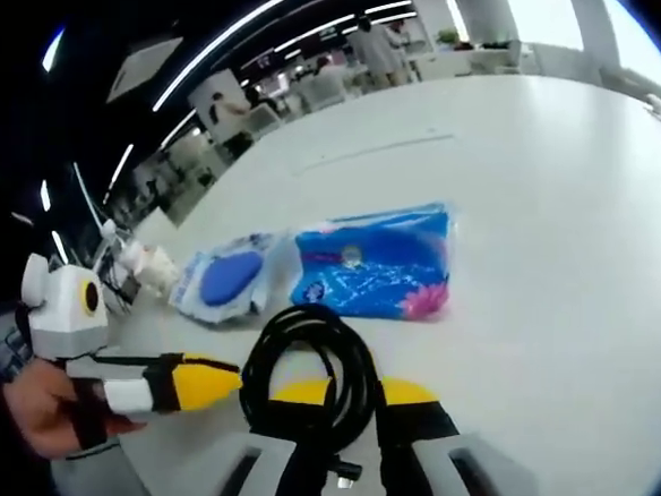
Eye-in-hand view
Depth check: is the spot at x=291, y=344 in front of the spot at x=423, y=366 from the camera's point of view?
Answer:
nope
the depth at the spot at x=312, y=102? A rough figure will do.
Answer:
~244 centimetres
Tell me if the spot at x=463, y=246 is nearer to the camera than 30 centimetres.
Answer:
yep
Find the depth of the spot at x=477, y=290. A rough figure will do.
Answer:
~14 centimetres
Compute the depth of the spot at x=425, y=80 in camera coordinates. A rough figure will do.
Answer:
~222 centimetres
What's the camera depth reading for the spot at x=281, y=177? A rough figure will do.
Answer:
~45 centimetres
The spot at x=425, y=80 to the spot at x=477, y=290, how far? A rough figure will do.
Answer:
~311 centimetres
